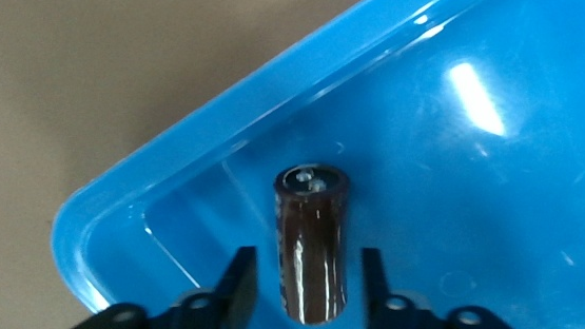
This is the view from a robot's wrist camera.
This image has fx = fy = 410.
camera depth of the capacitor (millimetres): 143
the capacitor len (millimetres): 62
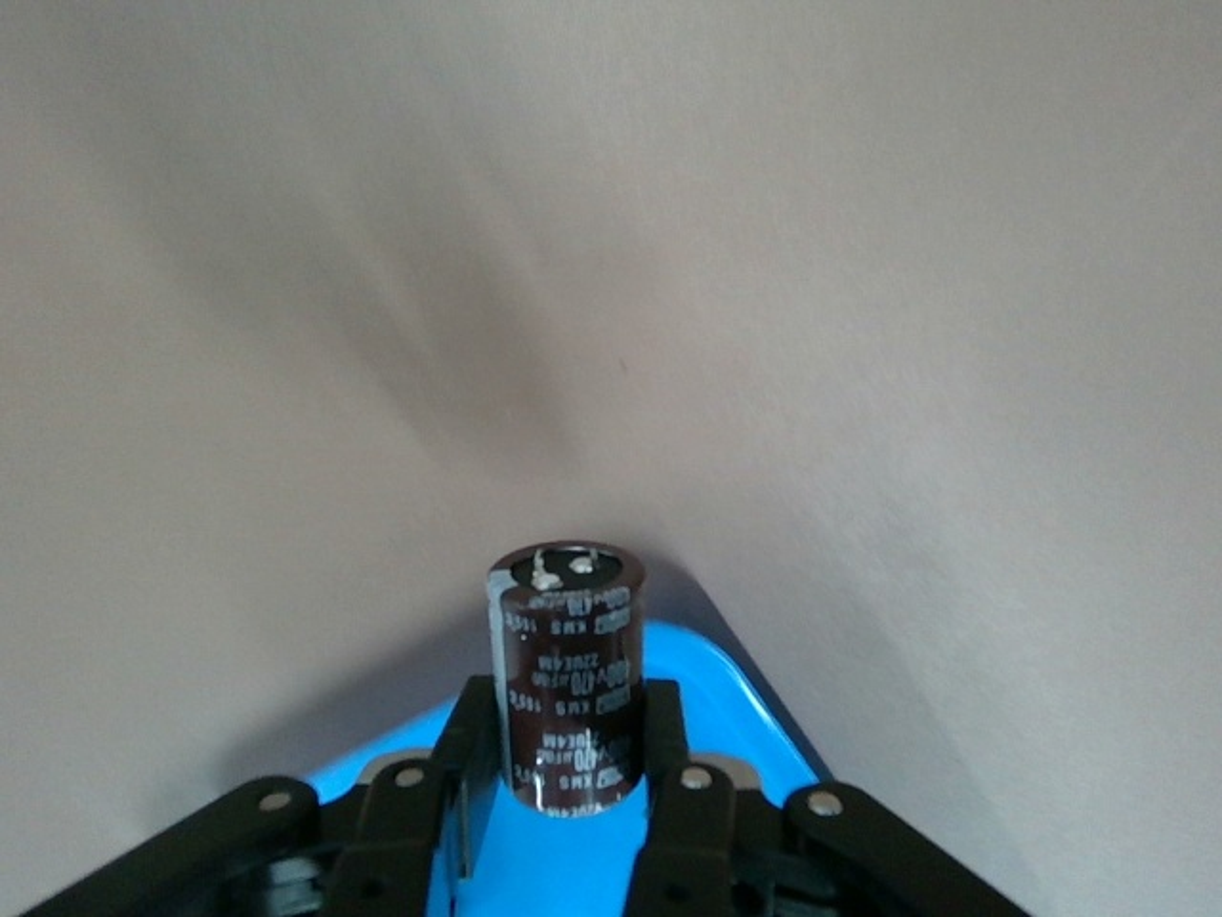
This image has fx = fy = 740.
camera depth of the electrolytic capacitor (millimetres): 132
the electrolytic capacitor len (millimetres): 52
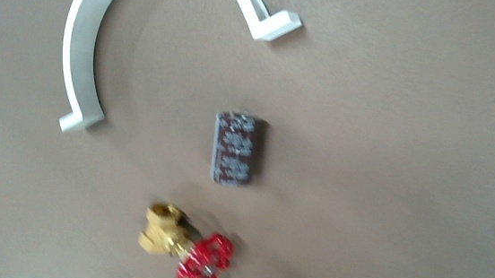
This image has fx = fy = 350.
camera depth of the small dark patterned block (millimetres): 229
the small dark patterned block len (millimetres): 47
